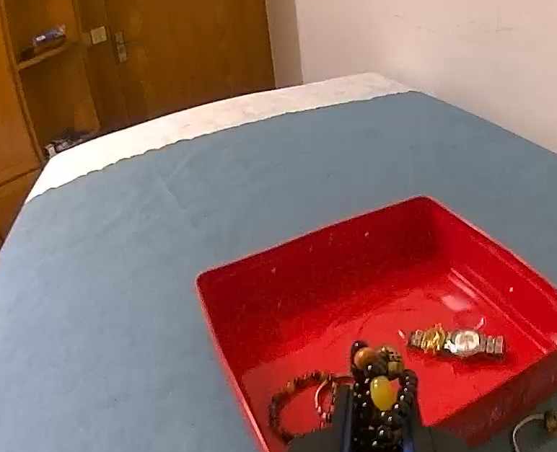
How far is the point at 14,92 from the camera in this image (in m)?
1.713

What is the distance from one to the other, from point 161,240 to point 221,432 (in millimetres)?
324

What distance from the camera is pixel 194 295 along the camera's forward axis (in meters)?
0.471

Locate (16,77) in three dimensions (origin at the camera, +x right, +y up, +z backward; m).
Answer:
(-1.224, 0.696, -1.695)

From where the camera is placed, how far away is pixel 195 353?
1.299ft

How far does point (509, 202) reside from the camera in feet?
1.744

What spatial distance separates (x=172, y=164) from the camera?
833 millimetres

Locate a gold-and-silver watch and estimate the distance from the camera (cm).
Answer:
(458, 344), 33.0 cm

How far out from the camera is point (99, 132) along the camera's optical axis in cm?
221.4

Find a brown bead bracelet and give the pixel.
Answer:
(296,402)

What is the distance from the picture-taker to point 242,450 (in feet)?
0.981

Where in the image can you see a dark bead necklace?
(379, 413)

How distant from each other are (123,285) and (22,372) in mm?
163

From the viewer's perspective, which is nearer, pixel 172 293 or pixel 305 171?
pixel 172 293

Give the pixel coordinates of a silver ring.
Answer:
(541, 442)

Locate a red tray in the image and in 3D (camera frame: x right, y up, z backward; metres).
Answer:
[245, 319], at (-0.033, -0.088, -0.417)

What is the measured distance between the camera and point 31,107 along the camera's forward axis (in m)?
1.846

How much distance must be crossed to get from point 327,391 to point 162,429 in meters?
0.141

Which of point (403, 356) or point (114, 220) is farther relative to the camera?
point (114, 220)

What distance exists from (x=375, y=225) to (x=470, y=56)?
0.690 m

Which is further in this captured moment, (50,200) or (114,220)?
(50,200)

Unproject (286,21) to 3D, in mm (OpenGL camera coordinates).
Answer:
(-1, 1061, -2141)
